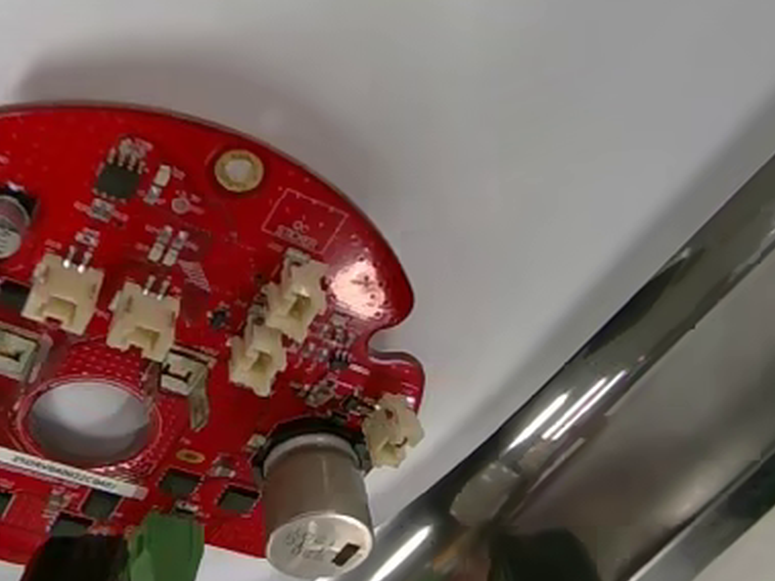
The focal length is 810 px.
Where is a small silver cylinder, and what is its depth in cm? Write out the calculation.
Pixel: (315, 506)
Edges: (310, 434), (322, 576)
Size in pixels = sqrt((322 - 310)^2 + (576 - 434)^2) = 143 px
Real size ≈ 2.0 cm
Distance = focal length * real size / size in pixels = 810 * 2.0 / 143 = 11.3 cm
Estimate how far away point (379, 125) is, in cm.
11.8
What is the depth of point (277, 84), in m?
0.113
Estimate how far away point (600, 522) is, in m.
0.129
